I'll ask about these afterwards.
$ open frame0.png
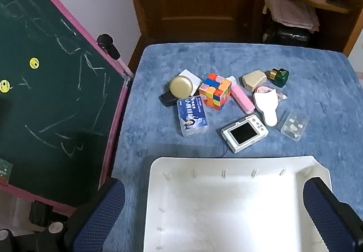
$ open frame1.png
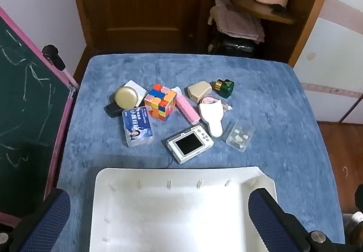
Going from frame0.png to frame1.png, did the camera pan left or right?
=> Right.
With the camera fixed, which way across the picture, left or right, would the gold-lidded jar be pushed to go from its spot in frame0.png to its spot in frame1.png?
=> Left.
